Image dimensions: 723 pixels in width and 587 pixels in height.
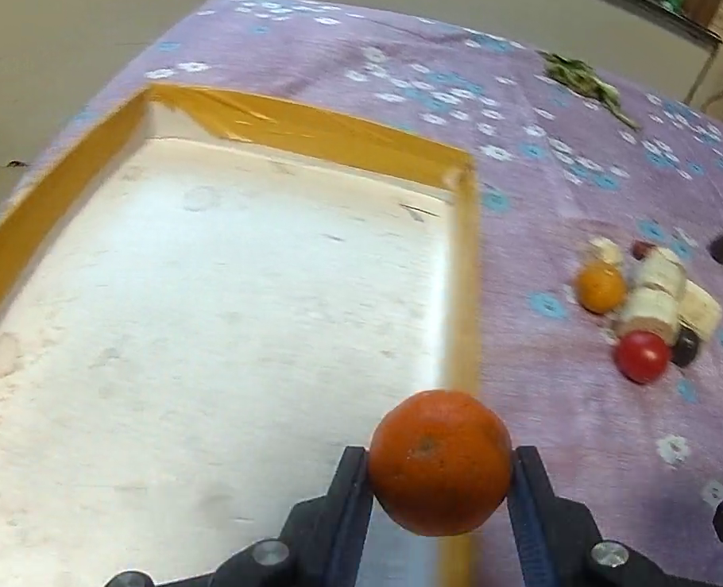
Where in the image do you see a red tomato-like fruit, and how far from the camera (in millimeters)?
[640, 356], 233 millimeters

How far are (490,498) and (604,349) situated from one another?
7.43 inches

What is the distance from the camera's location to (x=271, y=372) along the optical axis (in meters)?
0.21

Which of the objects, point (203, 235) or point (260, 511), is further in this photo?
point (203, 235)

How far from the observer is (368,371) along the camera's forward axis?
0.22m

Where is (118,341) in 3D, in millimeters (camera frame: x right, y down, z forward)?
(-114, 20, 208)

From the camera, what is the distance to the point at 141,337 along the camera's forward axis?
212mm

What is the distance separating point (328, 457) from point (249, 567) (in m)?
0.12

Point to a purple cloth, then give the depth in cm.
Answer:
[303, 50], 44.1 cm

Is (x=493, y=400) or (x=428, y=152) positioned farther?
(x=428, y=152)

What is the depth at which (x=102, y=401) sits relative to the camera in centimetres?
18.7

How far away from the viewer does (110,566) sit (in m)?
0.14

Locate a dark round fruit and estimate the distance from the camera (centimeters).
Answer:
(686,347), 24.9 centimeters

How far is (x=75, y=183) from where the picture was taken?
24.4 cm

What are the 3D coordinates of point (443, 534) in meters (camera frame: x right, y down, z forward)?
(0.019, 0.059, 0.107)

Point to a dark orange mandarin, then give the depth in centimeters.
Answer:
[442,462], 10.1 centimeters

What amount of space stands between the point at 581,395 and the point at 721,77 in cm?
156.4

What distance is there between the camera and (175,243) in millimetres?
254

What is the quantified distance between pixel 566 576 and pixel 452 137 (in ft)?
1.21

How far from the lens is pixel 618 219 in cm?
35.0
